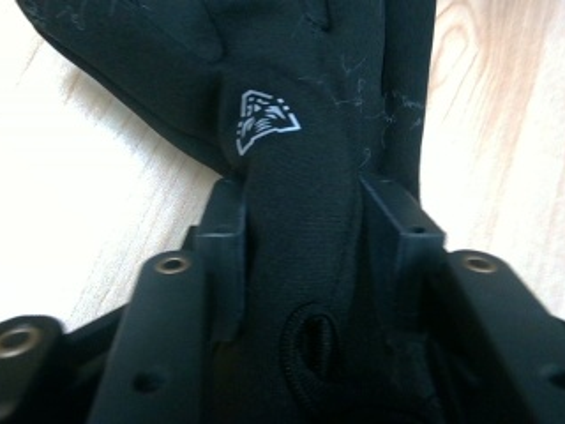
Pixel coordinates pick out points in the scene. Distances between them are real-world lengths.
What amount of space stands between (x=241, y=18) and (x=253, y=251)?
0.202ft

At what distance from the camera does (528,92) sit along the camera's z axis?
0.15 meters

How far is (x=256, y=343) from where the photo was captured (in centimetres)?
8.1

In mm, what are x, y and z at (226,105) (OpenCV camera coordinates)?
(-14, -27, 95)

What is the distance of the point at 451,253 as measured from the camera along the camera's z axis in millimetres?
78

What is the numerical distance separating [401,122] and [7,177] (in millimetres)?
116

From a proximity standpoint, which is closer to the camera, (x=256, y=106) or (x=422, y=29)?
(x=256, y=106)

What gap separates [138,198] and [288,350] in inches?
2.48

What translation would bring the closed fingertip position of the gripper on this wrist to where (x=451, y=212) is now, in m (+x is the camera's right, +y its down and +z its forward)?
(0.047, -0.002, 0.015)

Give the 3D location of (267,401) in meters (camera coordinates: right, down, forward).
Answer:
(-0.003, 0.039, 0.078)

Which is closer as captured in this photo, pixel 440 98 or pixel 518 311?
pixel 518 311

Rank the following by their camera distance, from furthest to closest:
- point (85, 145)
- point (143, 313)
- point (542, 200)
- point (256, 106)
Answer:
point (542, 200)
point (85, 145)
point (256, 106)
point (143, 313)

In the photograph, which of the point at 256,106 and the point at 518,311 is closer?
the point at 518,311

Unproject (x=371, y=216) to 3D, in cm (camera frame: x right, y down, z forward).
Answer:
(2.1, 0.1, 9.2)

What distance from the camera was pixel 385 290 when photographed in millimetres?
86

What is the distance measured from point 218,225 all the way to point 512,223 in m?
0.10

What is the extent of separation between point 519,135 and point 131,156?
0.447 feet

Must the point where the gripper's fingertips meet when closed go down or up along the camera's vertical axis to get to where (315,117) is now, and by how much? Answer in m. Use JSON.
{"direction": "up", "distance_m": 0.025}

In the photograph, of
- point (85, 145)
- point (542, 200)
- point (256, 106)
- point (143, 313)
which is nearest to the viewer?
point (143, 313)

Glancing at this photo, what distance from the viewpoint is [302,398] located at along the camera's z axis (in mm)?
78

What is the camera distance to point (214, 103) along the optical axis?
0.324 feet

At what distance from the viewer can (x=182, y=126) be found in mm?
101

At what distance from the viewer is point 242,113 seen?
0.307ft

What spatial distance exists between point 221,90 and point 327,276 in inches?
2.08

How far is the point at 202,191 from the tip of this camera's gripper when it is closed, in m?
0.03

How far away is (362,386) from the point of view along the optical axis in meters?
0.08

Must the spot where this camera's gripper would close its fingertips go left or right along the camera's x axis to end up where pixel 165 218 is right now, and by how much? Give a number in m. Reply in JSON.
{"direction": "left", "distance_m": 0.043}
